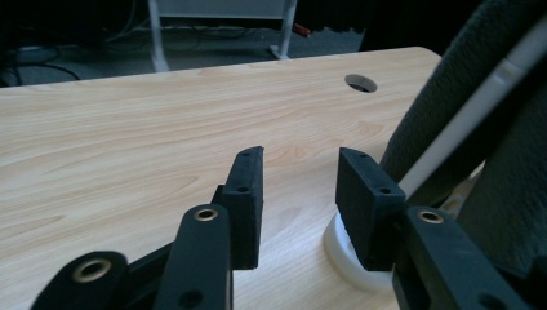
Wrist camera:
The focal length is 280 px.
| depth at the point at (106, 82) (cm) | 30.9 |
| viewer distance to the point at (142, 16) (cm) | 157.9 |
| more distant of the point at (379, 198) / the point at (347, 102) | point at (347, 102) |
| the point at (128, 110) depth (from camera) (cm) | 28.4 |
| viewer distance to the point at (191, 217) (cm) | 7.0 |
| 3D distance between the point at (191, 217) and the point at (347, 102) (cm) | 32.7 |
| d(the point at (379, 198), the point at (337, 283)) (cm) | 15.1 |
